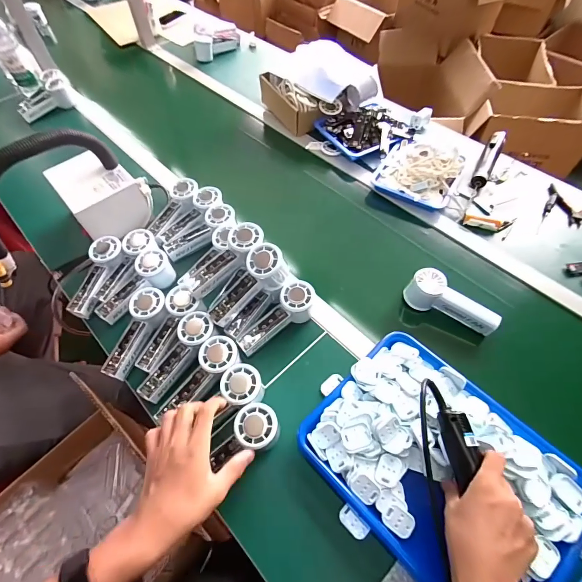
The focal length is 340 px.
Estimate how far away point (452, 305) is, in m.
0.578
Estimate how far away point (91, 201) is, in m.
0.652
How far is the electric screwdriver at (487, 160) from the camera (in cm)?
80.6
